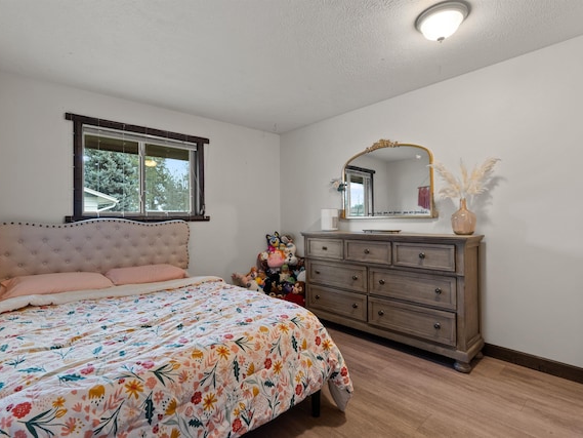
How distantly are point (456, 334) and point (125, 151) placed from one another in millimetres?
3605

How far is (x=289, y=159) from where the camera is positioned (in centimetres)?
442

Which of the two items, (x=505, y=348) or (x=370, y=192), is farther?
(x=370, y=192)

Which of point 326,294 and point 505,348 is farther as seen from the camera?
point 326,294

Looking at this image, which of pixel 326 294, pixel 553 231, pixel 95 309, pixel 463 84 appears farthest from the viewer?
pixel 326 294

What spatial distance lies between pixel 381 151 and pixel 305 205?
1269 mm

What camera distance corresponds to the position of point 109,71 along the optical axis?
2.53 m

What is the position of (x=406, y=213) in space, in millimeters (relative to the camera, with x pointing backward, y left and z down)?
(-3196, -1189, -54)

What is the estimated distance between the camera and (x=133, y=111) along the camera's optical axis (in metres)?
3.21

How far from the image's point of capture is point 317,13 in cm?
190

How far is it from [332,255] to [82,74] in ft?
9.54

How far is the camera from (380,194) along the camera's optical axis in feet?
11.2

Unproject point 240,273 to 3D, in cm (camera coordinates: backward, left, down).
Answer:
(-406, 70, 73)

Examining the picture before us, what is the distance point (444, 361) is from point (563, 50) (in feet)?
8.43

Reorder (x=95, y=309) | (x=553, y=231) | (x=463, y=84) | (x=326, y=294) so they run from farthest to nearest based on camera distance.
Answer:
(x=326, y=294) → (x=463, y=84) → (x=553, y=231) → (x=95, y=309)

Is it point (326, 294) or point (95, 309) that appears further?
point (326, 294)

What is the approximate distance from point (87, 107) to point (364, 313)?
3407 millimetres

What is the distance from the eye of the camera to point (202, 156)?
12.3 ft

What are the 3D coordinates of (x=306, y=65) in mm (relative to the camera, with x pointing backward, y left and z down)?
(-2531, -123, -1286)

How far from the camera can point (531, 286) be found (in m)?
2.48

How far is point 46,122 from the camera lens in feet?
8.83

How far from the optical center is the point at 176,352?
1.31 metres

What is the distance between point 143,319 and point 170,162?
227 centimetres
